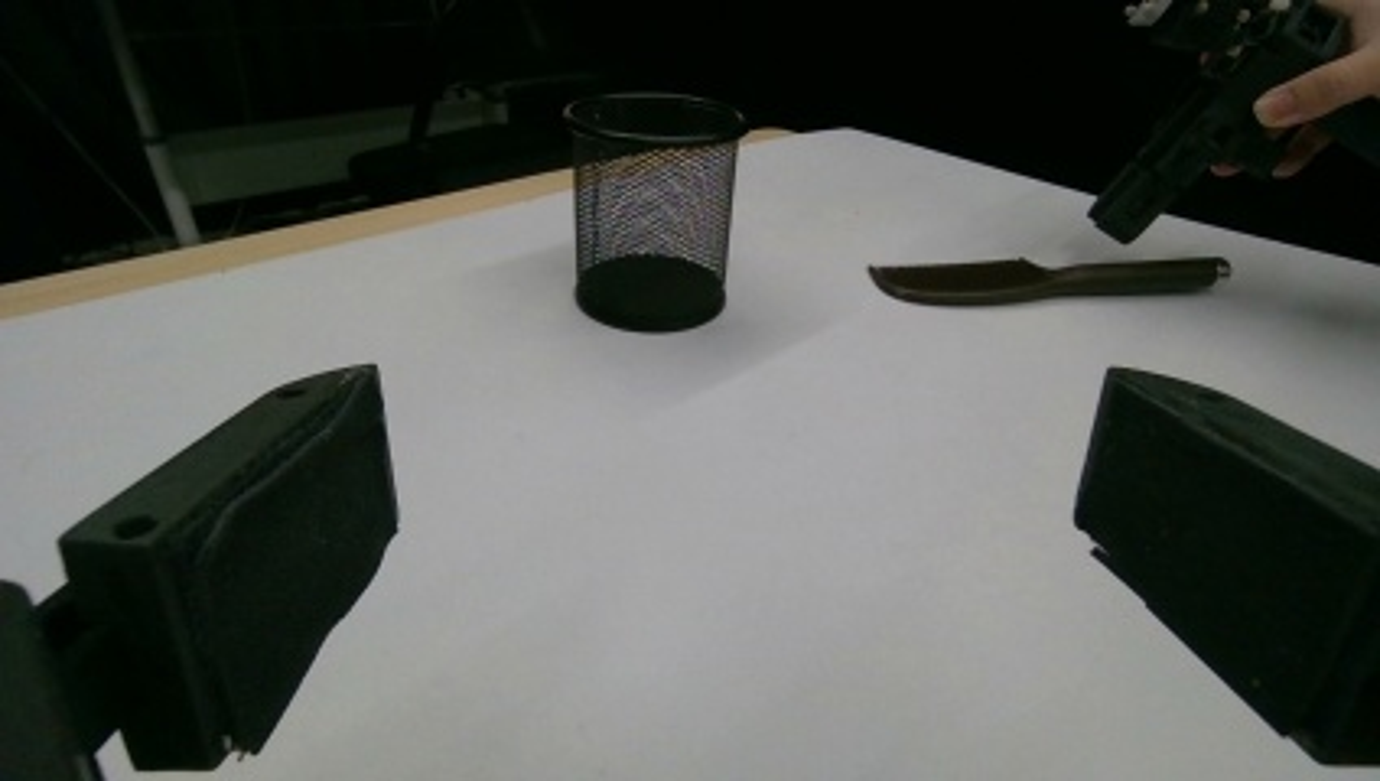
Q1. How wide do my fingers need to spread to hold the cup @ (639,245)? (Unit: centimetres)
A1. Around 7.4cm, I'd say.

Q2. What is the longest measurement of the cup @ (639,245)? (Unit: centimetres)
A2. 12.6cm end to end.

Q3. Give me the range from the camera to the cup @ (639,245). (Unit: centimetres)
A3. Its depth is about 33.7cm.

